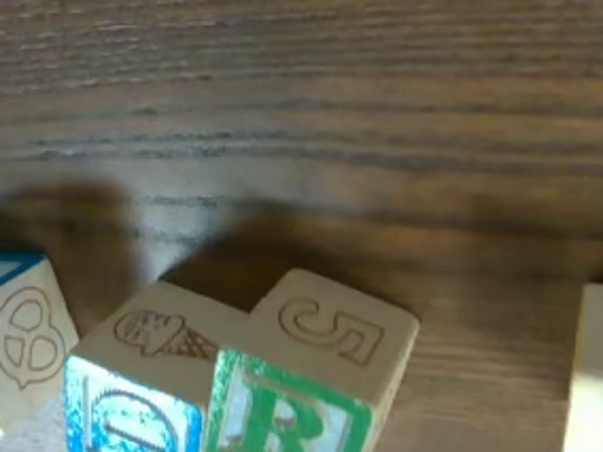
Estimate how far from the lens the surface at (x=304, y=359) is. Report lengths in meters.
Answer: Roughly 0.123 m.
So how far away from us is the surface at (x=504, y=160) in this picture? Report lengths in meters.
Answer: Depth: 0.119 m.
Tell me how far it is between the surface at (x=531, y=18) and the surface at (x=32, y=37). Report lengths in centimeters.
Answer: About 9.8 cm, straight-line.
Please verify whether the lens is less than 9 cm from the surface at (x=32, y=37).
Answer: No.
